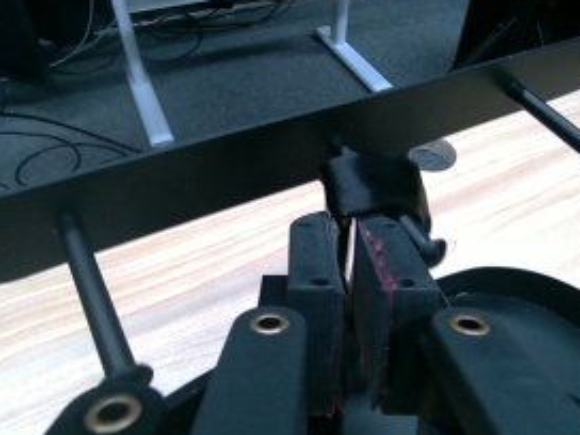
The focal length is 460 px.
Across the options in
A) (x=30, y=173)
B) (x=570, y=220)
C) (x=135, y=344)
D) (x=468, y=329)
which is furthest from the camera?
(x=30, y=173)

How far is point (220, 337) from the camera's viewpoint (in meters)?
0.284

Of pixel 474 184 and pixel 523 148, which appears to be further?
pixel 523 148

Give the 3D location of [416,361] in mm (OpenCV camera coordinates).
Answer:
(21, 24, 76)

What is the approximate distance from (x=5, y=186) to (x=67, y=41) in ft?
2.331

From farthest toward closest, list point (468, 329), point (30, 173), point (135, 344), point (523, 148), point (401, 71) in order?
point (401, 71), point (30, 173), point (523, 148), point (135, 344), point (468, 329)

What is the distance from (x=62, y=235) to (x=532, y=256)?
0.318 meters

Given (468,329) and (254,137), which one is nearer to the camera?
(468,329)

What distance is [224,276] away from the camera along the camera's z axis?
314 millimetres

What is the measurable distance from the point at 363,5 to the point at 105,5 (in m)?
1.020

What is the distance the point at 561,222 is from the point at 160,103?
1.354 meters

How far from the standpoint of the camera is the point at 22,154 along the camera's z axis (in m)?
1.360

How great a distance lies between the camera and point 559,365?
0.267 metres

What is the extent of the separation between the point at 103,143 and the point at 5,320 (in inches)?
47.03

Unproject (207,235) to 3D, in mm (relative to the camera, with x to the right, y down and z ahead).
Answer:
(-60, 13, 337)

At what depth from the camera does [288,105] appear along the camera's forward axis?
58.40 inches

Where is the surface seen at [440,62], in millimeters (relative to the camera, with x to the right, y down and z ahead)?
(545, -560, 1676)

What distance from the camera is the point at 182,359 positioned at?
27.5 centimetres

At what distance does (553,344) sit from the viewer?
0.275m

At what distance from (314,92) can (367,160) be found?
1.488 meters

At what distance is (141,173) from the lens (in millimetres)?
98

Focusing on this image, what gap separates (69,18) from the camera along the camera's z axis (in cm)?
165.5

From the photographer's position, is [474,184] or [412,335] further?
[474,184]
